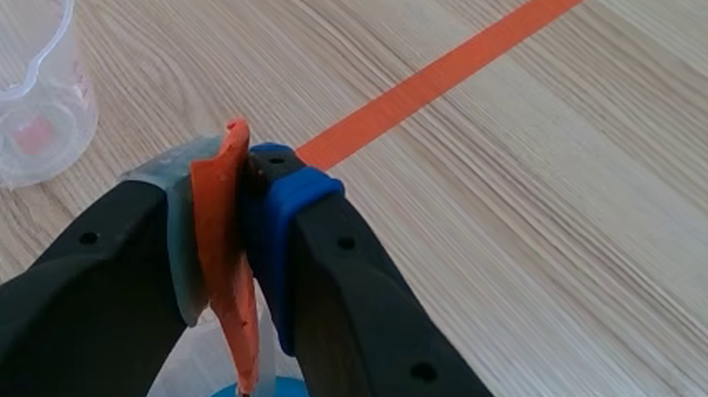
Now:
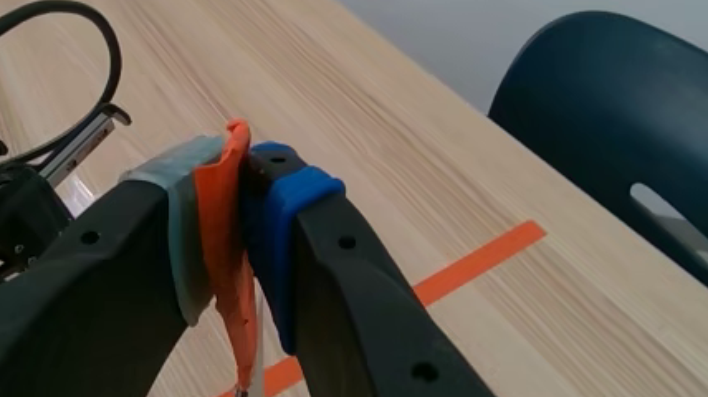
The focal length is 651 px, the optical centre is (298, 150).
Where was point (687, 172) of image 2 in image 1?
out of view
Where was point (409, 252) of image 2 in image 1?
[419, 22]
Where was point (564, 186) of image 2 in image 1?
out of view
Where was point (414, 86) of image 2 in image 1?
out of view
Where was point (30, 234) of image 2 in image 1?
moved
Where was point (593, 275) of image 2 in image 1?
[663, 36]
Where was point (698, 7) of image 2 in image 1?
out of view
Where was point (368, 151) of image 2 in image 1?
out of view
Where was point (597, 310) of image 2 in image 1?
[674, 78]
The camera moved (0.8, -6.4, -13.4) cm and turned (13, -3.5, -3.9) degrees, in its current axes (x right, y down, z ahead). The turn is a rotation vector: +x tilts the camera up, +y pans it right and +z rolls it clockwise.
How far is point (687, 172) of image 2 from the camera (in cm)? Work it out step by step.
In image 1: out of view, so can't triangulate
Depth by eye ≈ 59.2 cm
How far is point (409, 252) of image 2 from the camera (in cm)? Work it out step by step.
In image 1: (419, 22)
Lens distortion: small
With the camera's turn undone = (419, 22) rotated by (-13, 3.5, 3.9) degrees = (462, 180)
Shift in y = 180 − 252 = -72 px
Pixels from centre = 180 − 150 = 30 px
Depth = (focal length × move down − pixels from centre × move ahead) / shift = (651 × (-6.4) − 30 × (-13.4)) / (-72) = (-4166.4 − (-402)) / (-72) = -3764.4 / (-72) = 52.3 cm
